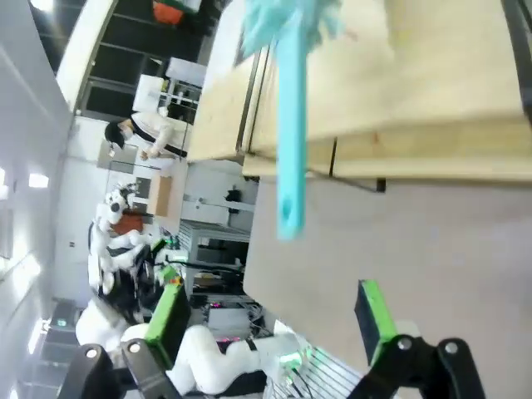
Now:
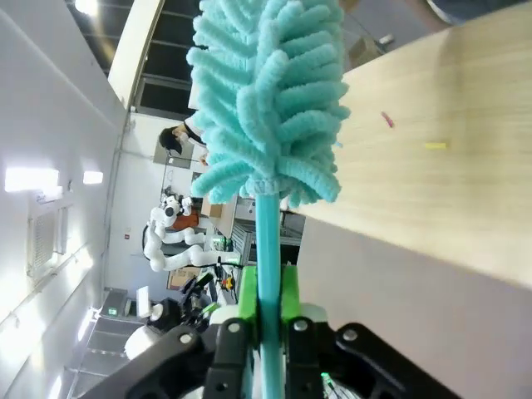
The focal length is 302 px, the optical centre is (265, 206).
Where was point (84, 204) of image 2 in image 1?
[29, 209]
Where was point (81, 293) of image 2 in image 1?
[29, 303]
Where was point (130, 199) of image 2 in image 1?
[75, 205]
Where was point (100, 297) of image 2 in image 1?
[49, 307]
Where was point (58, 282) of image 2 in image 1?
[6, 289]
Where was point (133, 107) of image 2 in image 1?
[78, 111]
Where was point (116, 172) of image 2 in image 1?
[61, 177]
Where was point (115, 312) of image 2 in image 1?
[64, 323]
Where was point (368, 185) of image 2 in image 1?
[333, 96]
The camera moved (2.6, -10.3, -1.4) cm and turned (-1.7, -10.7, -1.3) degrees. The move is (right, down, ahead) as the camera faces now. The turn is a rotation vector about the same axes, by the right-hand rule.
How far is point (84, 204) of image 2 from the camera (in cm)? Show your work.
Same point in image 1: (29, 209)
Lens distortion: too large to triangulate
Estimated depth ≈ 371.9 cm
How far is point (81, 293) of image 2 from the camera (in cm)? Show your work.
Same point in image 1: (29, 303)
Lens distortion: too large to triangulate
Estimated depth ≈ 381.6 cm
